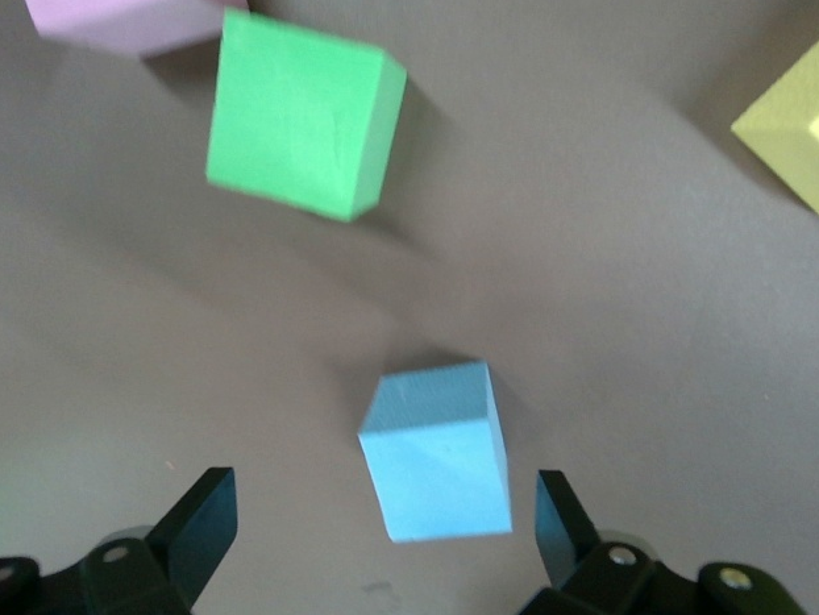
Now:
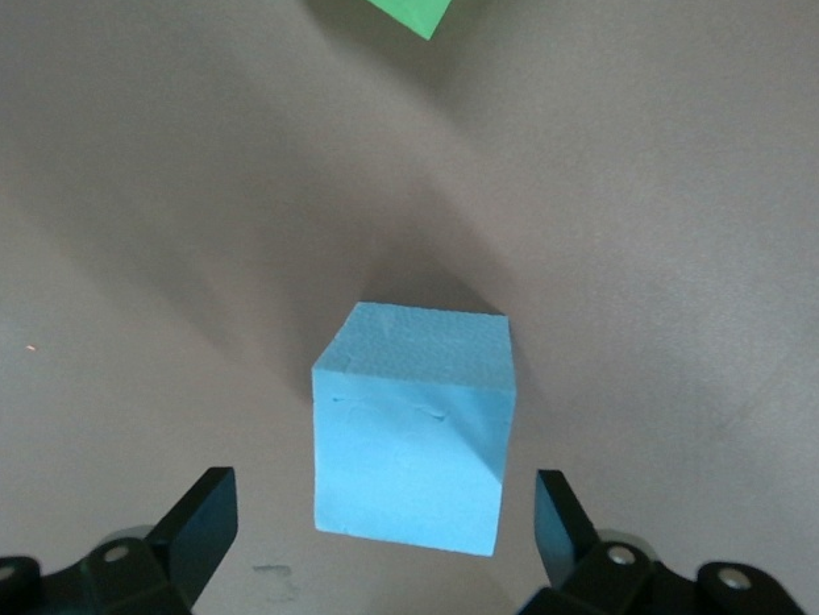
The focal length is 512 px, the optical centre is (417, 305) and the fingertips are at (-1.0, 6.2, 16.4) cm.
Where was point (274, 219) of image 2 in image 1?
[312, 338]
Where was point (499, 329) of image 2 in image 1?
[479, 374]
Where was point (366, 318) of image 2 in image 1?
[388, 389]
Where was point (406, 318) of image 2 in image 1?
[415, 381]
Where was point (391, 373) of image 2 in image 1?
[409, 426]
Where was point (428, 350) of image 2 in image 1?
[432, 403]
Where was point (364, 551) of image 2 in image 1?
[438, 555]
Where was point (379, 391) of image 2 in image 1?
[405, 440]
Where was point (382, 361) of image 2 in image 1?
[402, 419]
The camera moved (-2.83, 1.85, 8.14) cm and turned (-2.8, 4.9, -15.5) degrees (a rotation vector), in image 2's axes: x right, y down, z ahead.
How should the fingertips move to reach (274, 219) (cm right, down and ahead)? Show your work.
Match in image 1: (312, 338)
Lens distortion: small
With the camera's turn undone = (312, 338) rotated by (2.8, -4.9, 15.5) degrees = (264, 278)
Shift in y = 278 - 219 = 59 px
Pixels from centre = 278 - 305 = -27 px
Depth = (focal length * move down - pixels from centre * move ahead) / shift = (512 * 1.85 - (-27) * 8.14) / 59 = (947.2 - (-219.78)) / 59 = 1166.98 / 59 = 19.8 cm
Right of the camera = (x - centre x) * depth / focal length = (274 - 417) * 19.8 / 512 = -5.5 cm
Down from the camera = (y - centre y) * depth / focal length = (219 - 305) * 19.8 / 512 = -3.3 cm
From the fingertips = (right, down, depth) - fingertips = (-5.5, -3.3, 19.8) - (-1.0, 6.2, 16.4) = (-4.5, -9.5, 3.4) cm
Between the fingers? no
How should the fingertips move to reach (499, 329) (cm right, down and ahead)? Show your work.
Match in image 1: (479, 374)
Lens distortion: small
With the camera's turn undone = (479, 374) rotated by (2.8, -4.9, 15.5) degrees = (418, 357)
Shift in x = 418 - 499 = -81 px
Pixels from centre = 418 - 417 = 1 px
Depth = (focal length * move right - pixels from centre * move ahead) / shift = (512 * (-2.83) - 1 * 8.14) / (-81) = (-1448.96 - 8.14) / (-81) = -1457.1 / (-81) = 18.0 cm
Right of the camera = (x - centre x) * depth / focal length = (499 - 417) * 18.0 / 512 = 2.9 cm
Down from the camera = (y - centre y) * depth / focal length = (329 - 305) * 18.0 / 512 = 0.8 cm
From the fingertips = (right, down, depth) - fingertips = (2.9, 0.8, 18.0) - (-1.0, 6.2, 16.4) = (3.9, -5.4, 1.6) cm
Between the fingers? no
